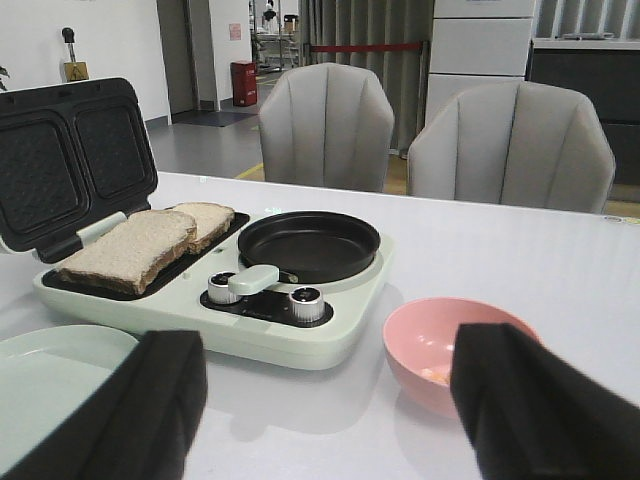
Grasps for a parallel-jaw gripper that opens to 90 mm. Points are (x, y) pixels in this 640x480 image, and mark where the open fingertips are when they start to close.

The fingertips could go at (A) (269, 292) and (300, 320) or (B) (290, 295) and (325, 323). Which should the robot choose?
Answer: B

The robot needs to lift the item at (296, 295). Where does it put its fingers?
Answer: [[277, 309], [335, 308]]

